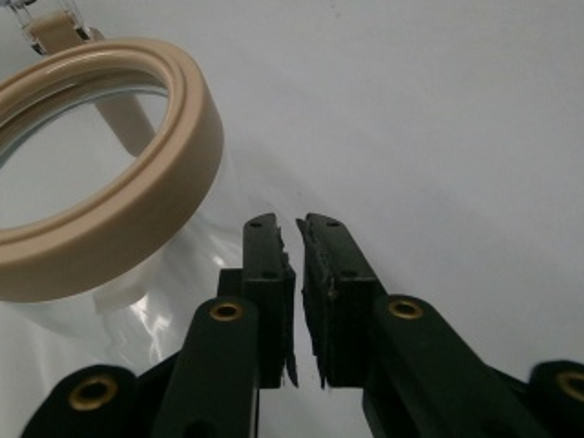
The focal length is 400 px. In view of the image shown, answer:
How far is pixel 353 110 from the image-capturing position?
0.215m

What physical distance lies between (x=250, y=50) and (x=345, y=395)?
22.1 cm

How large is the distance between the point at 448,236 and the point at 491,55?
123 millimetres

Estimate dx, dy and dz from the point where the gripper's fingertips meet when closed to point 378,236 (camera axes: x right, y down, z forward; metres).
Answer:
(0.037, 0.001, 0.056)

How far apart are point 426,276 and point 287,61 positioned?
16.3cm

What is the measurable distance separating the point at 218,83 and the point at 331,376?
214 millimetres

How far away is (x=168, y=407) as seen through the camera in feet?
0.160

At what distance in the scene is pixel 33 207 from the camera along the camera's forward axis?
209 millimetres

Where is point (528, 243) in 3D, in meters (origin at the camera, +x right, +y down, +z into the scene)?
(0.089, 0.009, 0.158)

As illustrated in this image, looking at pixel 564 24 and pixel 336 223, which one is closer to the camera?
pixel 336 223

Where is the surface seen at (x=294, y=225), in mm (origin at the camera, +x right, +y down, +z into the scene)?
(1, 3, 178)

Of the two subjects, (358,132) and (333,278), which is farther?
(358,132)

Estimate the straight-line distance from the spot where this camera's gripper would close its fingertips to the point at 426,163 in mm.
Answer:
103

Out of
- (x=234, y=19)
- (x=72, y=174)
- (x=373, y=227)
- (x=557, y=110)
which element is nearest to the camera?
(x=373, y=227)

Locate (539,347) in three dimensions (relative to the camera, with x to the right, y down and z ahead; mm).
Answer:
(80, 42, 137)

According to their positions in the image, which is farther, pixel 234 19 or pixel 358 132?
pixel 234 19

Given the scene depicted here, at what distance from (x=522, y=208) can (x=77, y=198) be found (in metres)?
0.214

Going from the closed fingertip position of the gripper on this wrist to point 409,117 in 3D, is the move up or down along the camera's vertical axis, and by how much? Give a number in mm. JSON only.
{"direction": "up", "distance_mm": 58}

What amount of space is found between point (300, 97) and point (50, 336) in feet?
0.575

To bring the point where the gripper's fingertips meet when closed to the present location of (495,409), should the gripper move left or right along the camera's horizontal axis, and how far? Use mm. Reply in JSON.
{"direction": "right", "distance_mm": 26}

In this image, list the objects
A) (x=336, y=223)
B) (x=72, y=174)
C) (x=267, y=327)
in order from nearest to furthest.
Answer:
(x=267, y=327) → (x=336, y=223) → (x=72, y=174)

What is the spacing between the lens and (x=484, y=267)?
155 millimetres

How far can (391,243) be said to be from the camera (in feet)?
0.544

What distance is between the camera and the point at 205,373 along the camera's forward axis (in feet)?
0.181

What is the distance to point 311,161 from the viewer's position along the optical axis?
0.199m

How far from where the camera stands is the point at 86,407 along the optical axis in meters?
0.051

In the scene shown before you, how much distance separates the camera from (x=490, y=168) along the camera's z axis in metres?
0.182
